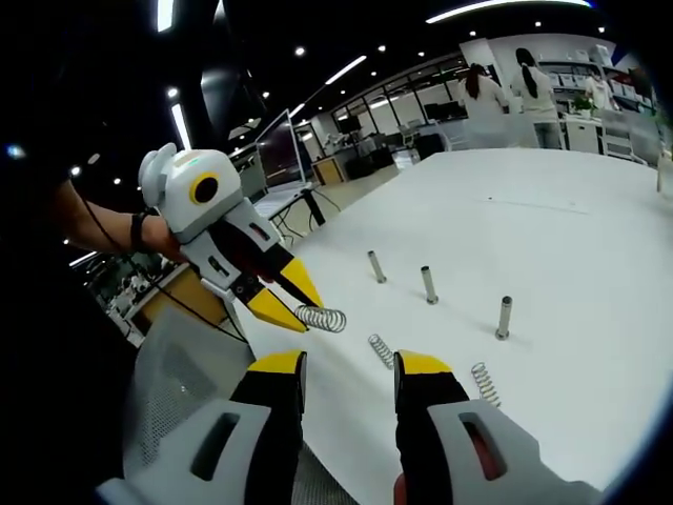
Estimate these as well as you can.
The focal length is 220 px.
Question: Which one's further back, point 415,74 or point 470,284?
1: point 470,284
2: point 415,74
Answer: 2

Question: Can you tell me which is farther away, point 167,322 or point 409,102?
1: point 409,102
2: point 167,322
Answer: 1

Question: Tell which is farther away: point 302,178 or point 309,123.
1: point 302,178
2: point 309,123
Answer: 2

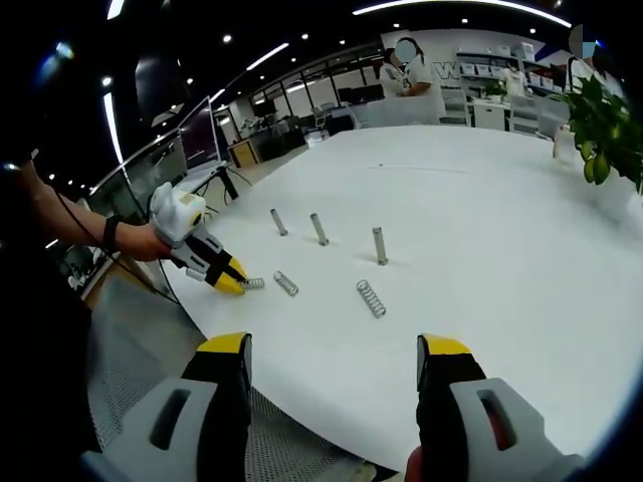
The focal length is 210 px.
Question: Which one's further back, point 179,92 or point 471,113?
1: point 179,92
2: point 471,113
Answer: 1

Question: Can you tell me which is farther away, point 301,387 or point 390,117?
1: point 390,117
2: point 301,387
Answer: 1

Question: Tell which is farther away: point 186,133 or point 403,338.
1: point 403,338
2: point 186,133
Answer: 2

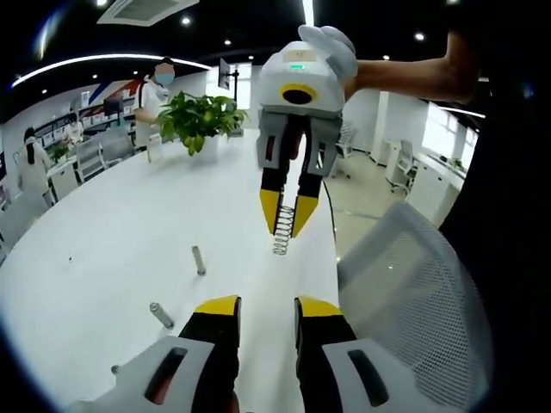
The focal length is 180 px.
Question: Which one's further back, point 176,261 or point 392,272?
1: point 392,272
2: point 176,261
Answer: 2

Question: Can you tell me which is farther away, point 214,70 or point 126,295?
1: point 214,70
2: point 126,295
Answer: 1

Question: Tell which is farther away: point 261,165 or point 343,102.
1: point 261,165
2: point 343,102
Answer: 1

